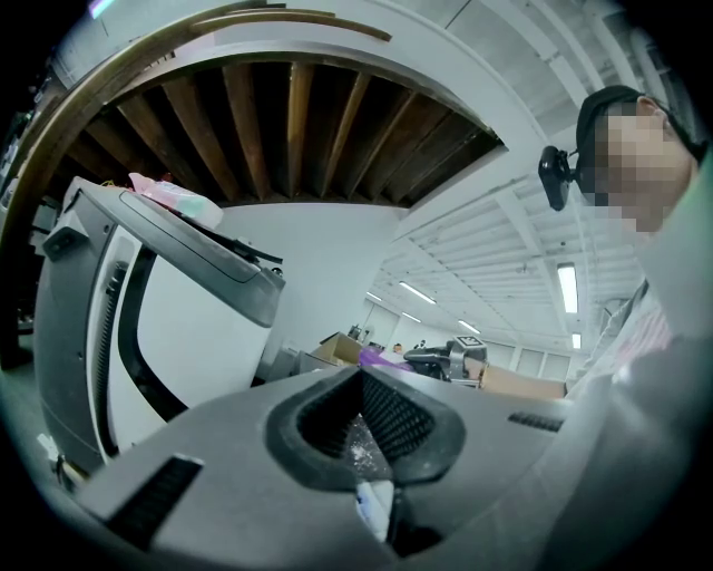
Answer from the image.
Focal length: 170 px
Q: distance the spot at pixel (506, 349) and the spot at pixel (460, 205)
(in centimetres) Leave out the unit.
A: 528
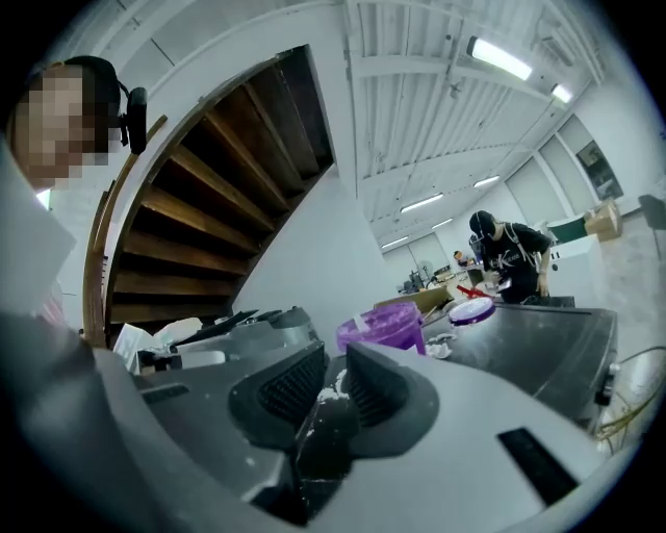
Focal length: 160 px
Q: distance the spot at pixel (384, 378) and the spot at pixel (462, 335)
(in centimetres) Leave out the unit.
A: 43
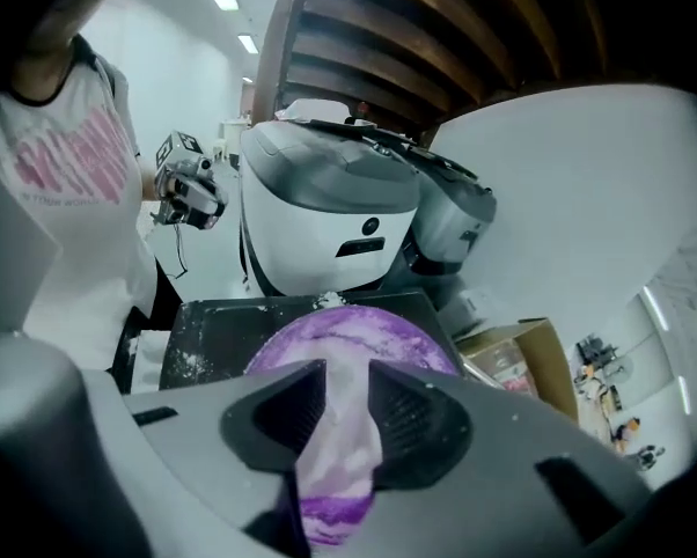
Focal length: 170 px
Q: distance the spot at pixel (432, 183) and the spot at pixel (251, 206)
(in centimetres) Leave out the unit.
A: 72
